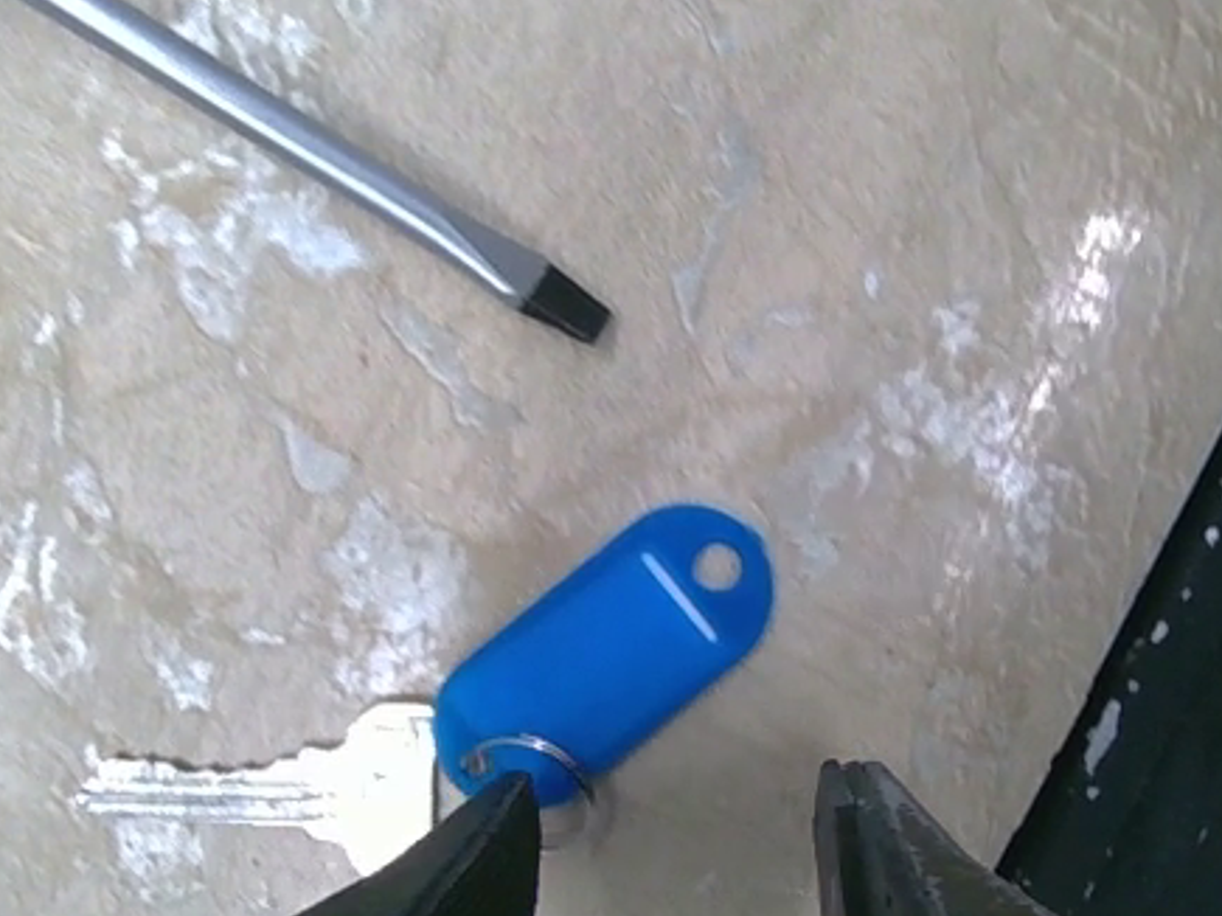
Depth of the small silver key located at x=358, y=793 from the viewer? No need to be exact. Reply in plain English. Answer: The small silver key located at x=358, y=793 sits about 155 millimeters away.
Teleop here, how wide is the glossy blue plastic tag located at x=655, y=613 so I can set the jaws? No need to be exact. Reply in plain English. Answer: Maybe 22 millimeters.
From the camera, how far is the glossy blue plastic tag located at x=655, y=613? No need to be exact. Reply in plain English. Answer: Depth: 150 millimeters.
Give me a length estimate for the glossy blue plastic tag located at x=655, y=613. No need to be exact. Reply in plain English. Answer: It's about 50 millimeters long.
Between the small silver key located at x=358, y=793 and the glossy blue plastic tag located at x=655, y=613, what's the distance? No need to be exact. Reply in plain English. Answer: About 46 millimeters, straight-line.
